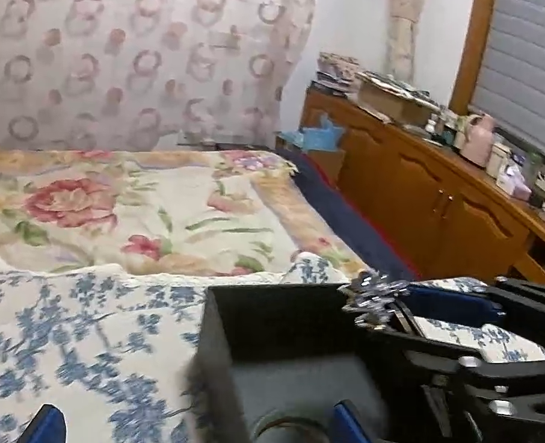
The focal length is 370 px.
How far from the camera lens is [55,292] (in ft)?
1.652

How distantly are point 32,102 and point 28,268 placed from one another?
134.6 cm

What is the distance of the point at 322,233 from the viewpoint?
1025 millimetres

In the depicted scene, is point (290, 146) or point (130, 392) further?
point (290, 146)

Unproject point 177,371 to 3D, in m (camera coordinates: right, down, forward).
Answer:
(-0.057, 0.091, 0.207)

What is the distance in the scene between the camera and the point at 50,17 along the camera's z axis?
4.459 ft

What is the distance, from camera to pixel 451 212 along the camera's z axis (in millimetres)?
1393

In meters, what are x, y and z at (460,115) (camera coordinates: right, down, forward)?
(1.018, -0.613, 1.758)

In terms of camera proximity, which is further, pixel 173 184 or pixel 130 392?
pixel 173 184

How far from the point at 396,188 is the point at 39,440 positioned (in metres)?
1.719

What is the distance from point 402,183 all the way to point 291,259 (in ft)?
3.183

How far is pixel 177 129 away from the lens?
6.507ft

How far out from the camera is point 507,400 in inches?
3.73

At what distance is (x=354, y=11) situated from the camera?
80.51 inches

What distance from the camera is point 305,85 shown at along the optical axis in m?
2.201

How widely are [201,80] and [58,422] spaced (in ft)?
6.607

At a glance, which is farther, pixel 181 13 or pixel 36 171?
pixel 181 13

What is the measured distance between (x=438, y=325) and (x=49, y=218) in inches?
33.49

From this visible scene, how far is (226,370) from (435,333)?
0.768ft

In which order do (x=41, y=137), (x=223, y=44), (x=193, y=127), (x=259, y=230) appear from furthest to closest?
1. (x=193, y=127)
2. (x=223, y=44)
3. (x=41, y=137)
4. (x=259, y=230)

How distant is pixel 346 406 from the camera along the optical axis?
10.3 cm

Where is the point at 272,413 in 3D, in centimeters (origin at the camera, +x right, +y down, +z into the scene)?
(0.3, 11.1, 19.7)

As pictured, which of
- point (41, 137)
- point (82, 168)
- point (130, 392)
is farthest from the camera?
point (41, 137)
